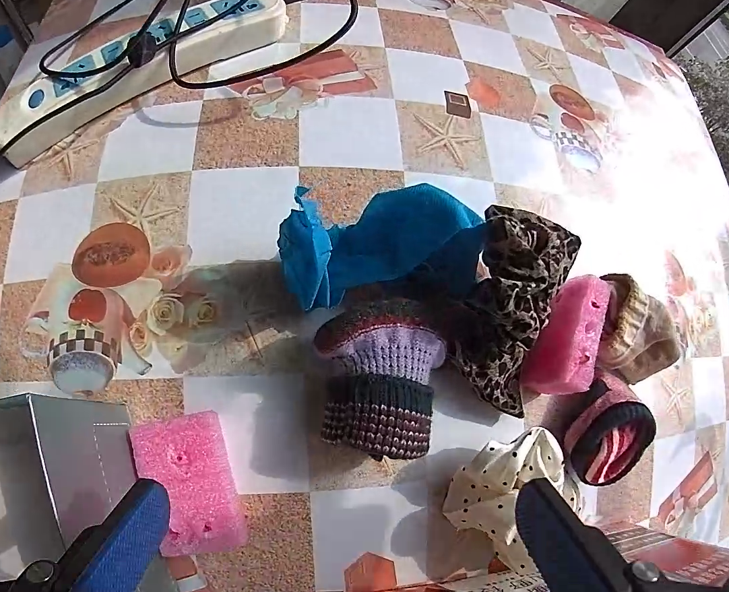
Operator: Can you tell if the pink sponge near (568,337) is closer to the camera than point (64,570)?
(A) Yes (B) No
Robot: B
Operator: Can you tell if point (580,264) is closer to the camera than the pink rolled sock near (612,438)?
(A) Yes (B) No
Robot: B
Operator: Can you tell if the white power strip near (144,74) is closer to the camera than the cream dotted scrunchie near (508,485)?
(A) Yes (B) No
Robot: B
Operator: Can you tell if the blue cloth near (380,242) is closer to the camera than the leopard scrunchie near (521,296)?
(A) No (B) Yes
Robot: A
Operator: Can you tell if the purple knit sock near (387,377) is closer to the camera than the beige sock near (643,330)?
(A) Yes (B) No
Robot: A
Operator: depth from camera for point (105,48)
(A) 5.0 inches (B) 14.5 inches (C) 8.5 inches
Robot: C
